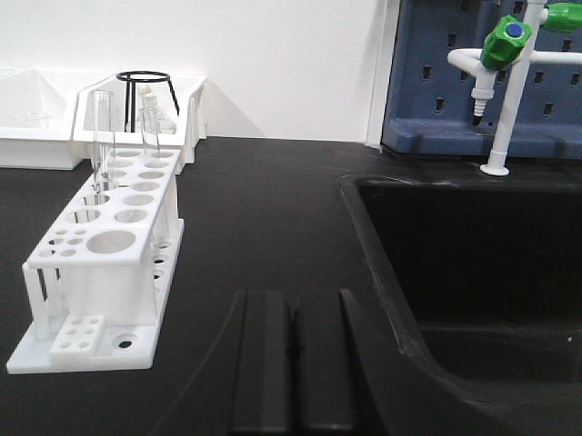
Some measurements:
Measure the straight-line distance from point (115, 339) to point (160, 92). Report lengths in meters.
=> 0.487
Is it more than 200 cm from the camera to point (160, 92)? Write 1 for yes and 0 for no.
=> 0
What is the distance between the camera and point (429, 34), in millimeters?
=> 787
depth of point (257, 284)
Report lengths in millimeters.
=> 436
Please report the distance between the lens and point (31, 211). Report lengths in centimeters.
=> 55.3
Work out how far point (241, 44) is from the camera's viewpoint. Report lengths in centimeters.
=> 81.3
